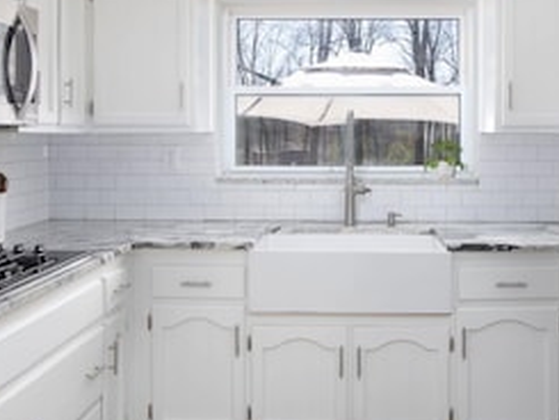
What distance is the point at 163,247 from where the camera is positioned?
2.86 meters

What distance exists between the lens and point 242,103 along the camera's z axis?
358 cm

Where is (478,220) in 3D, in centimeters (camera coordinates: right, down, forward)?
(95, 4, 336)

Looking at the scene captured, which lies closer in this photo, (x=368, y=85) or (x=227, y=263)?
(x=227, y=263)

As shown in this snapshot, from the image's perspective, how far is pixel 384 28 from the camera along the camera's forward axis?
3.50 meters

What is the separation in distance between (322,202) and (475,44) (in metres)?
1.07

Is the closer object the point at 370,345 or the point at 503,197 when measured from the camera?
the point at 370,345

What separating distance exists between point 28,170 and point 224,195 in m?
0.88

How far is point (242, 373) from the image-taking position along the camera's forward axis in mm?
2898

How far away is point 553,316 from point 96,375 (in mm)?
1707

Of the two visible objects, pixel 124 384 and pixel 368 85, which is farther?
pixel 368 85

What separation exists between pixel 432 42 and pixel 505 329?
1478mm

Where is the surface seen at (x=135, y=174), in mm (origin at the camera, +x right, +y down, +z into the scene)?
(-676, -181, 3493)

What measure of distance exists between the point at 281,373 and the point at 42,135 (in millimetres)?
1578

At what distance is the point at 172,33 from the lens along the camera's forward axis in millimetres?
3062

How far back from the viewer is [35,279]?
2105 millimetres

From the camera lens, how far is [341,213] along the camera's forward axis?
3422 millimetres

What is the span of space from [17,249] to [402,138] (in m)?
1.84

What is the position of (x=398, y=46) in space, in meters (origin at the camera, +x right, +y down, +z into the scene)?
(0.60, -0.82, 3.50)

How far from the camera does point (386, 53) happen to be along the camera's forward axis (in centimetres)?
351

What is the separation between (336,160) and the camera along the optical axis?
354 centimetres
